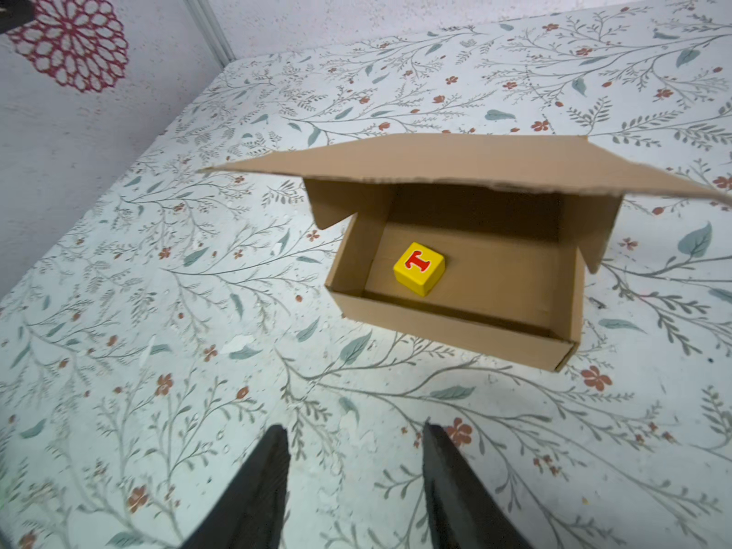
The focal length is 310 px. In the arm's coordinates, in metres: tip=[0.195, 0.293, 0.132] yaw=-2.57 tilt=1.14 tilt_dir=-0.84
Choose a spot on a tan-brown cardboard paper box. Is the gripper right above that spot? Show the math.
Tan-brown cardboard paper box: pixel (497, 239)
Where the gripper would land: (420, 481)
Gap right in the image: about 0.084 m
Gap up in the image: about 0.159 m
Image right, in the arm's axes = (cos(yaw), sin(yaw)) = (cos(-2.57), sin(-2.57)) = (-0.841, -0.541)
Image up, in the arm's axes = (-sin(yaw), cos(yaw)) = (0.541, -0.841)
Move = gap right * image right + gap up * image up = 0.084 * (-0.841, -0.541) + 0.159 * (0.541, -0.841) = (0.015, -0.179) m
Goal = tip + move = (0.195, 0.293) + (0.015, -0.179) = (0.210, 0.114) m
Length of the move = sqrt(0.015^2 + (-0.179)^2) = 0.180 m
Lined up (within 0.02 m)? 0.180 >= 0.02, so no
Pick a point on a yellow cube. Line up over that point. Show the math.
Yellow cube: pixel (418, 269)
Where the gripper would land: (420, 481)
Gap right in the image: about 0.018 m
Gap up in the image: about 0.128 m
Image right, in the arm's axes = (cos(yaw), sin(yaw)) = (cos(-2.57), sin(-2.57)) = (-0.841, -0.541)
Image up, in the arm's axes = (-sin(yaw), cos(yaw)) = (0.541, -0.841)
Move = gap right * image right + gap up * image up = 0.018 * (-0.841, -0.541) + 0.128 * (0.541, -0.841) = (0.054, -0.117) m
Goal = tip + move = (0.195, 0.293) + (0.054, -0.117) = (0.249, 0.176) m
Length of the move = sqrt(0.054^2 + (-0.117)^2) = 0.129 m
Lined up to begin with (within 0.02 m)? 0.129 >= 0.02, so no
